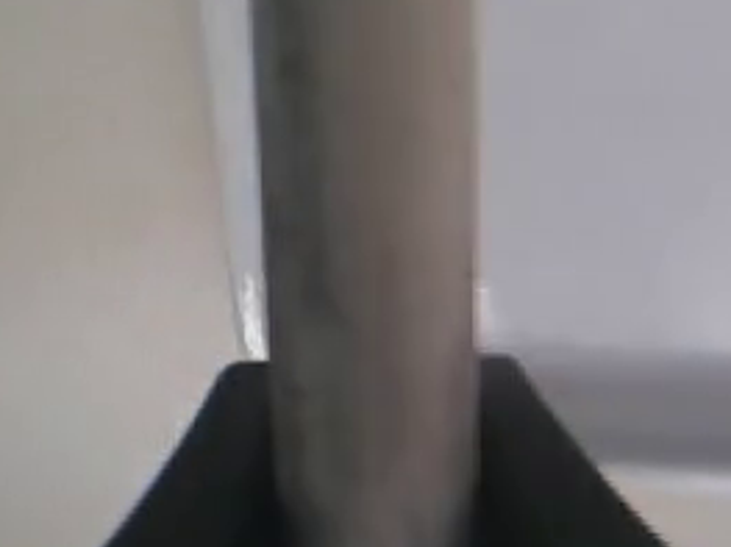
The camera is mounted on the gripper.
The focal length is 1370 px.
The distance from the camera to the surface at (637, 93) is one hundred ninety-three millimetres.
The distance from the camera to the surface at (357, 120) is seventy-seven millimetres.
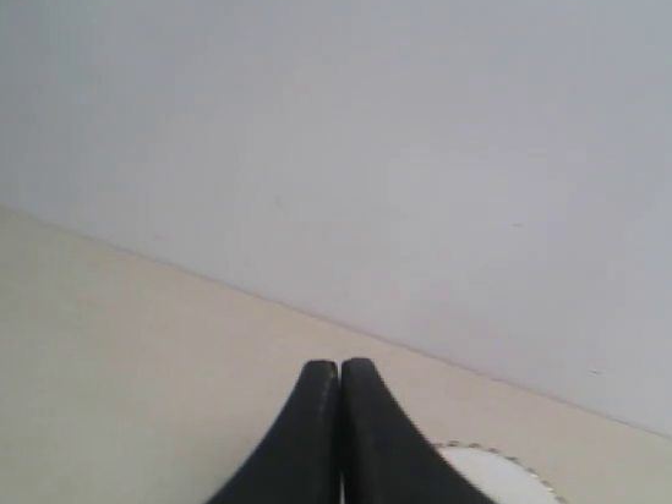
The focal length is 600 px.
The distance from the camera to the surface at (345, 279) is six hundred forty-five millimetres.
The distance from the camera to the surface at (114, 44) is six hundred twenty-eight millimetres.
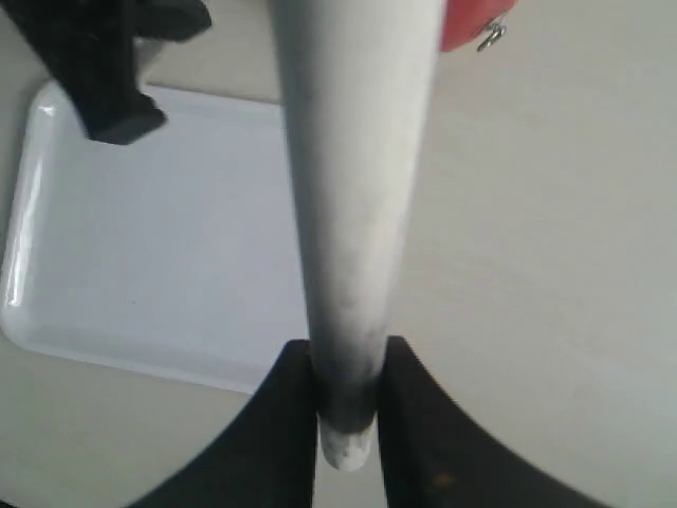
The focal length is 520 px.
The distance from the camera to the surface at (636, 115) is three hundred forty-five millimetres.
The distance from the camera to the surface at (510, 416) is three hundred forty-seven millimetres.
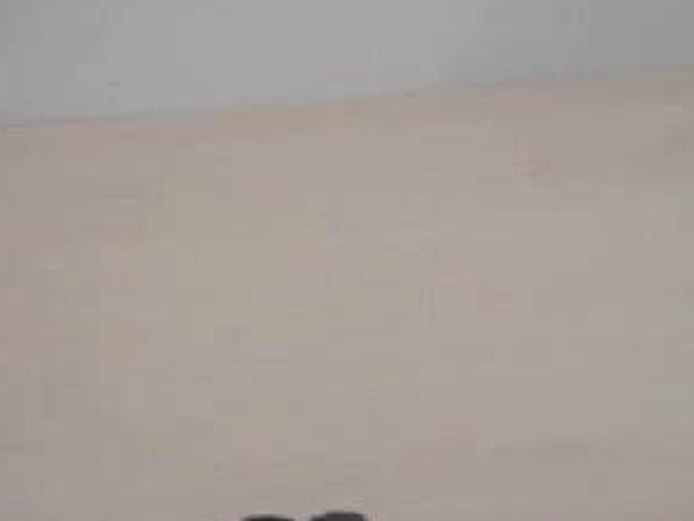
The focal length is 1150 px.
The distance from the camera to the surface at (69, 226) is five hundred forty-six millimetres.
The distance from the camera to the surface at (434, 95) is six hundred seventy-eight millimetres.
